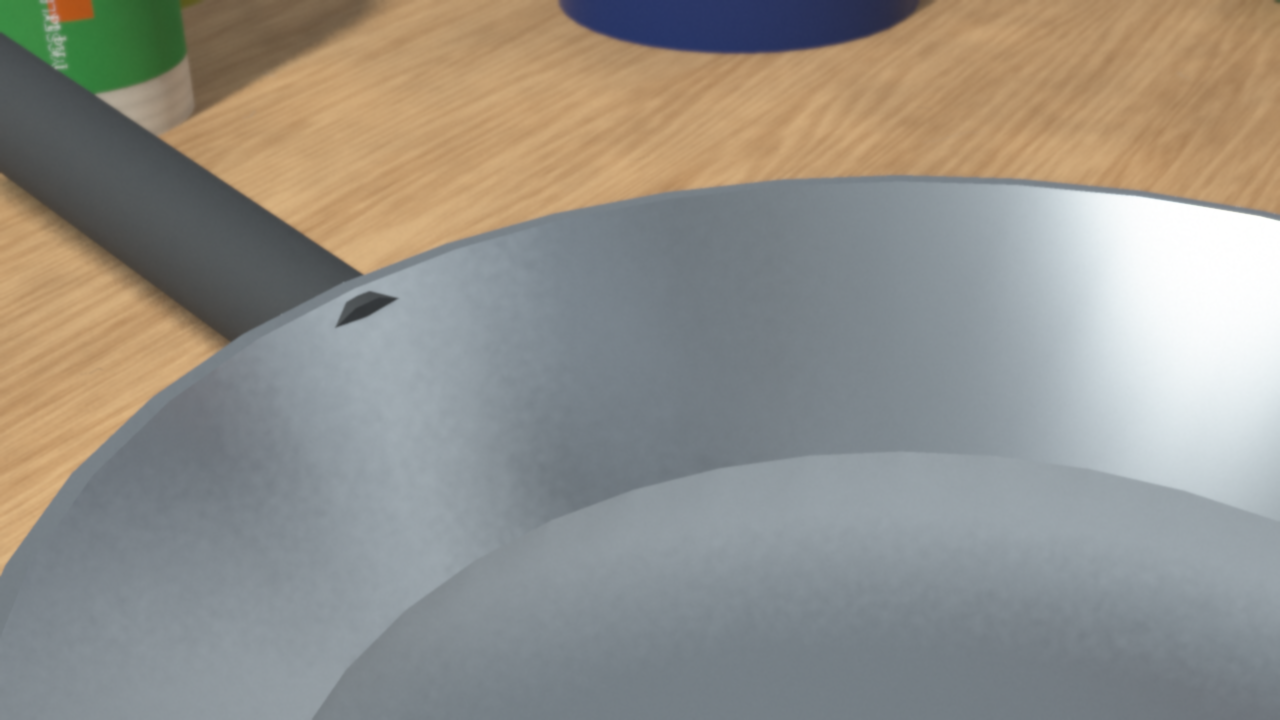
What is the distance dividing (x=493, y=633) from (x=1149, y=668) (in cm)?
9.7

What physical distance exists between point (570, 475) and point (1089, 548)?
0.280 ft

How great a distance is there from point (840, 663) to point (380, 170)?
0.219 meters

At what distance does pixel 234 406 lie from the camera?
0.872 ft

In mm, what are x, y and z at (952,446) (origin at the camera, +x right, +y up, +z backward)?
(55, -15, -319)

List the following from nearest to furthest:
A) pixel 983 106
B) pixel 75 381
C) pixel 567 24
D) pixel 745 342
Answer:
pixel 745 342 < pixel 75 381 < pixel 983 106 < pixel 567 24

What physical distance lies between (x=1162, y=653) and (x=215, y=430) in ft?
0.467

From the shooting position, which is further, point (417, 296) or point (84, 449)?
point (84, 449)

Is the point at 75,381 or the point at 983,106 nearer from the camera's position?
the point at 75,381

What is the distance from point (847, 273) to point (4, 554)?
0.495 feet

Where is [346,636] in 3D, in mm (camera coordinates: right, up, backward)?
(-44, -41, -270)

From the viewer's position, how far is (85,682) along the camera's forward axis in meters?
0.220

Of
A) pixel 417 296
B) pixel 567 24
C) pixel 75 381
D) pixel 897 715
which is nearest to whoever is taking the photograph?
pixel 897 715

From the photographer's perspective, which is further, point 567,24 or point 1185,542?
point 567,24

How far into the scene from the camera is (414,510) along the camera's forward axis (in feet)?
0.939

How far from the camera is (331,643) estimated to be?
0.268 m

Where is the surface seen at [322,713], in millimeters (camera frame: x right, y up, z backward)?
(-45, -50, -260)

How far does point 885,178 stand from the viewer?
322 millimetres

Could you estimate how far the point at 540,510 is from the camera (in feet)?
0.989

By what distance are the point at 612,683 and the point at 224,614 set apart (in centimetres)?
5.6

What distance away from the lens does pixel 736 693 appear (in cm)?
26.2

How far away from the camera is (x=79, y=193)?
0.314 metres

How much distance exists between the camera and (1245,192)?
1.395ft
